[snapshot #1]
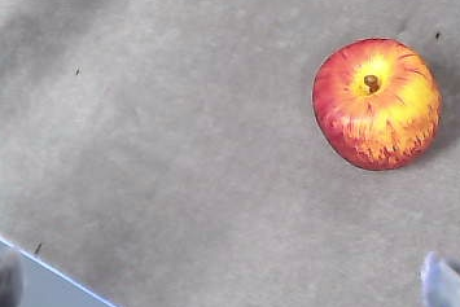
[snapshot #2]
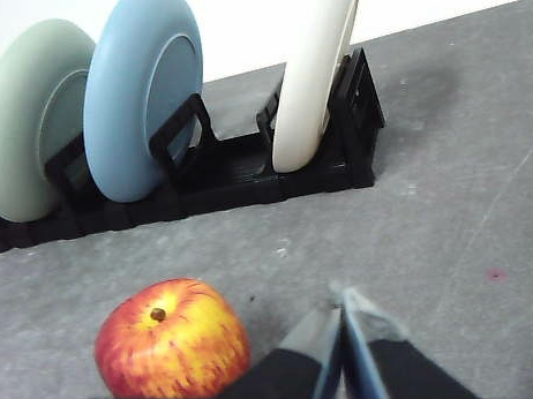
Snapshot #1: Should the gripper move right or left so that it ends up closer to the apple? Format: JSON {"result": "right"}
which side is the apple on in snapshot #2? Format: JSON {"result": "left"}
